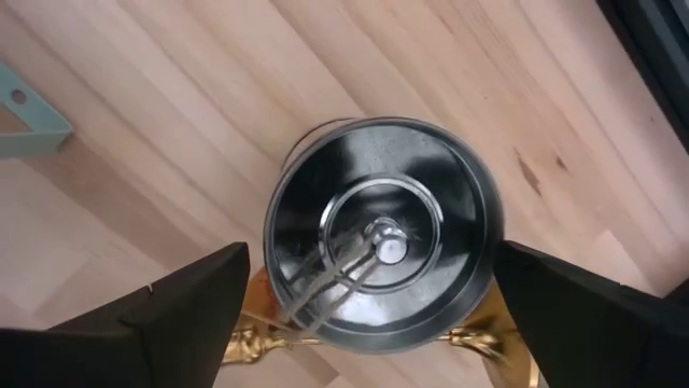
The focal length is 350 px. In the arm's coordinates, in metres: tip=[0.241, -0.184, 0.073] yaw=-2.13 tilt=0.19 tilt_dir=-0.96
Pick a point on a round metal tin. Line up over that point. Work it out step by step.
Round metal tin: at (383, 233)
Spot straight below the gripper: (375, 255)
Error right in the image ~ 0.002 m
Error up in the image ~ 0.008 m
Image right, in the arm's axes = (cos(yaw), sin(yaw)) = (cos(-2.13), sin(-2.13)) = (-0.531, -0.848)
Image up, in the arm's axes = (-sin(yaw), cos(yaw)) = (0.848, -0.531)
Move = error right * image right + error up * image up = 0.002 * (-0.531, -0.848) + 0.008 * (0.848, -0.531) = (0.006, -0.006) m
Target = tip + move = (0.241, -0.184) + (0.006, -0.006) = (0.247, -0.190) m
Distance to move = sqrt(0.006**2 + (-0.006)**2) = 0.008 m
Lined up before the move (within 0.02 m)? 0.008 < 0.02, so yes
